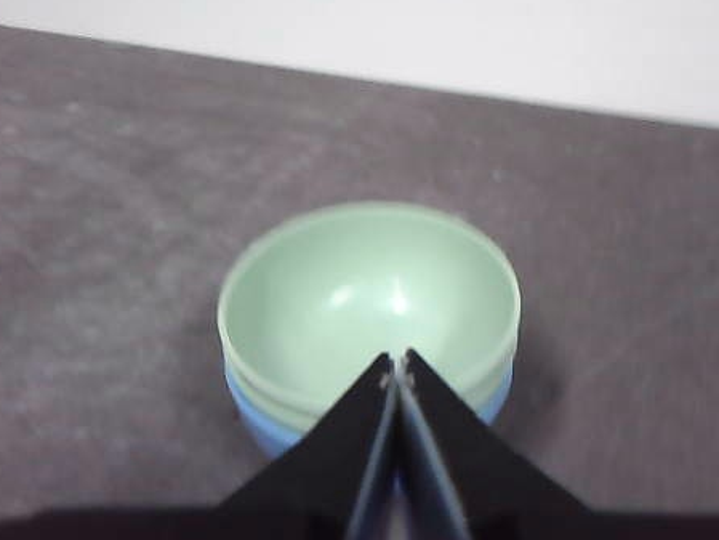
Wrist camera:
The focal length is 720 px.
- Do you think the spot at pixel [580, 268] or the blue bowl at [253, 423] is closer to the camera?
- the blue bowl at [253, 423]
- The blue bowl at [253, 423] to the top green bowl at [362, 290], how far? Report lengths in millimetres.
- 107 mm
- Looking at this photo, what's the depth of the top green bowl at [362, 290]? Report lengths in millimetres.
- 393 mm
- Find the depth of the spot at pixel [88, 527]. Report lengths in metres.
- 0.059 m
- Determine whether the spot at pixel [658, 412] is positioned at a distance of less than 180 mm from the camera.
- nope
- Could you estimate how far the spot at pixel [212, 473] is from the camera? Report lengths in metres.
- 0.352 m
